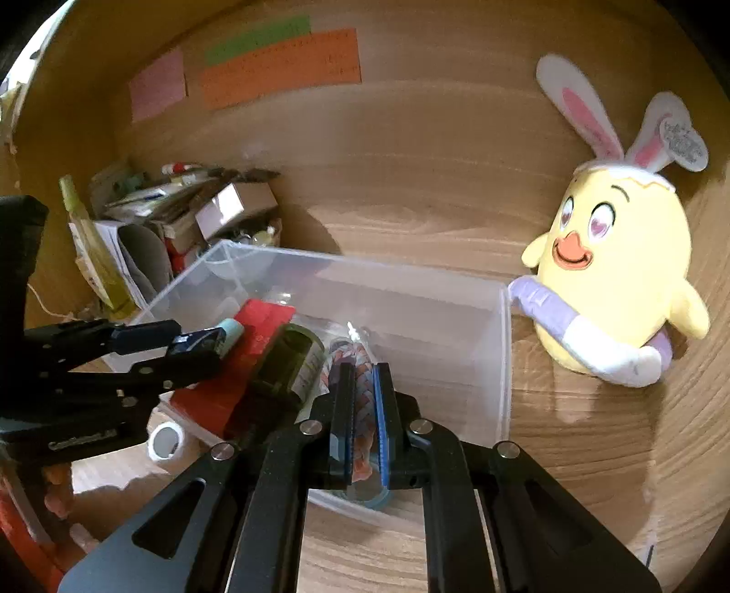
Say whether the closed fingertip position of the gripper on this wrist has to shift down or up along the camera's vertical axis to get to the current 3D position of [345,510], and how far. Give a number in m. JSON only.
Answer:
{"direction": "down", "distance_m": 0.043}

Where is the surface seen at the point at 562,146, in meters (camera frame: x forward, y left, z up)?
(0.191, -0.198, 0.153)

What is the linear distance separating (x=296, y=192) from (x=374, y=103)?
0.465ft

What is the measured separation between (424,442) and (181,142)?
44.8 cm

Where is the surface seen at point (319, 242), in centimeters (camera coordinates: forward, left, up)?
(35.1, 5.2, 7.6)

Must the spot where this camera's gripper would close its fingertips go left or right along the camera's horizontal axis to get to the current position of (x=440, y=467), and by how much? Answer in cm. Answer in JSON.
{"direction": "right", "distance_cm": 1.9}

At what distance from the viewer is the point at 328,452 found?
7.2 cm

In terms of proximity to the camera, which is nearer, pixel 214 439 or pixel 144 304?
pixel 214 439

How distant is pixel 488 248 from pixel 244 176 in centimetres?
28.4

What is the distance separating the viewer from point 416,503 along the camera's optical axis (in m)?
0.141

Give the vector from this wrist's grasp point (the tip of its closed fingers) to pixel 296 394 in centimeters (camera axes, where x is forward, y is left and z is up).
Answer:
(4.1, 4.2, -2.2)

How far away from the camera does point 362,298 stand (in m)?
0.232

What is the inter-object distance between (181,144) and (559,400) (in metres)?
0.538

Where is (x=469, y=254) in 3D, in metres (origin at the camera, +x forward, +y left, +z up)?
(0.305, -0.126, 0.056)

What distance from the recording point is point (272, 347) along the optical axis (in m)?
0.191

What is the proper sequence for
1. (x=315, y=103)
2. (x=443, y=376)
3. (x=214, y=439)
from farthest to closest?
(x=315, y=103), (x=443, y=376), (x=214, y=439)

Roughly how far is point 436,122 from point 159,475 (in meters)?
0.395

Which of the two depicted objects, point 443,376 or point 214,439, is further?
point 443,376

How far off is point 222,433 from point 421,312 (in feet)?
0.564

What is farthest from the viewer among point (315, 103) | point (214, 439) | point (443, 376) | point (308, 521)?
point (315, 103)

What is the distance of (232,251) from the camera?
0.250 meters

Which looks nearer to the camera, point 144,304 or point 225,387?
point 225,387

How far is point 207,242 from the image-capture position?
29.6 centimetres

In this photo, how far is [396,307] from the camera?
22.6cm

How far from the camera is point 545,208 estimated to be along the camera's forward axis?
239 millimetres

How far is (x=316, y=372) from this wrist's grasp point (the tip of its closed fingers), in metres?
0.071

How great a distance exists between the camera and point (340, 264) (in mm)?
215
